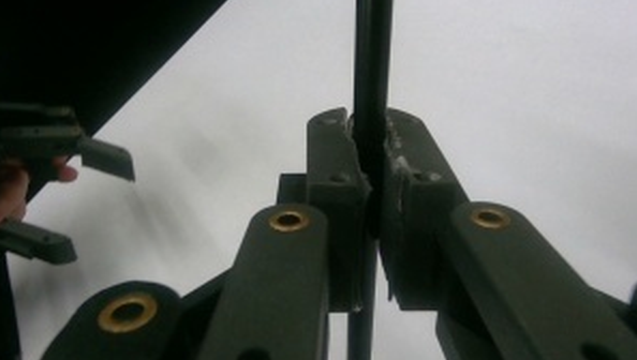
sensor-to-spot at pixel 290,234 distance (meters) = 0.072
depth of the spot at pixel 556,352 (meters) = 0.050
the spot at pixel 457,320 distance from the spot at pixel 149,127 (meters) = 0.447
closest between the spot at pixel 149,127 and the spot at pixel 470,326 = spot at pixel 470,326
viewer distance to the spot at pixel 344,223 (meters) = 0.083
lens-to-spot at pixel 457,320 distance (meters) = 0.076
